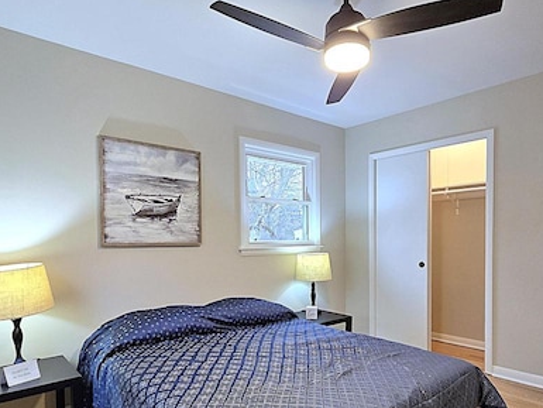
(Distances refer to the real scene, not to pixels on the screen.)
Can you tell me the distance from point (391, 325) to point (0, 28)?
4.06 metres

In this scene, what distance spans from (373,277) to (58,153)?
3195mm

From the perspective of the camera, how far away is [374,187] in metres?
4.17

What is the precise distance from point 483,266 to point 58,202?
13.7 ft

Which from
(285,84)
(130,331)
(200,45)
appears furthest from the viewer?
(285,84)

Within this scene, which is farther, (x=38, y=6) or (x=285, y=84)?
(x=285, y=84)

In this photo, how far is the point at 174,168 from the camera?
10.2ft

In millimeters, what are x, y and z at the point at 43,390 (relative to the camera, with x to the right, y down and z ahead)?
(-1216, 1006, 1921)

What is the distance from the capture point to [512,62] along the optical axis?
288 cm

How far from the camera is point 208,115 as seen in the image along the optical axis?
3.37 metres

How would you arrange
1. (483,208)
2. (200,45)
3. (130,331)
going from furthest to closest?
(483,208)
(200,45)
(130,331)

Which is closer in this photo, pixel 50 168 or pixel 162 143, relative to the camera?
pixel 50 168

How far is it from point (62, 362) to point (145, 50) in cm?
215

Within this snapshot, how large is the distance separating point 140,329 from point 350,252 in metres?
2.74

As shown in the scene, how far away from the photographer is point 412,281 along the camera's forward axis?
3732 mm

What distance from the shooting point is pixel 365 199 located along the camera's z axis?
4.24 metres

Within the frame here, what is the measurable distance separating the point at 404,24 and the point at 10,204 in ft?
8.10

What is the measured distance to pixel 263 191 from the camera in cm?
374

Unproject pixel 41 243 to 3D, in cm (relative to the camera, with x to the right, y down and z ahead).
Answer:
(-150, 28, 250)

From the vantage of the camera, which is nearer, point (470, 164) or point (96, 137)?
point (96, 137)

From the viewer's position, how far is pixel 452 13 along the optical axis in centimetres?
168

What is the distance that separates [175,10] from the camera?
92.5 inches

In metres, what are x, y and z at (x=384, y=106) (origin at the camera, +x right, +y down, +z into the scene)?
(1.14, -0.94, 3.81)
